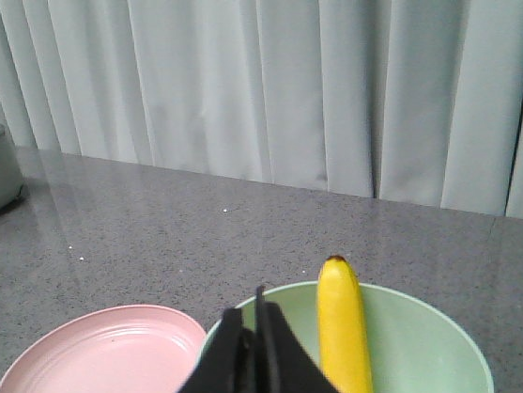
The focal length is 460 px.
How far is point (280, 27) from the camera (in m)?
0.76
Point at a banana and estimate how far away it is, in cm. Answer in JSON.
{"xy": [342, 323], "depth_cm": 36.8}
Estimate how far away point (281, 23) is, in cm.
75.4
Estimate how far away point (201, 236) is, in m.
0.74
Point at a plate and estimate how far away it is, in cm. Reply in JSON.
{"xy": [87, 385], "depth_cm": 45.7}
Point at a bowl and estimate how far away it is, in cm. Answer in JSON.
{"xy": [431, 375], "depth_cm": 35.9}
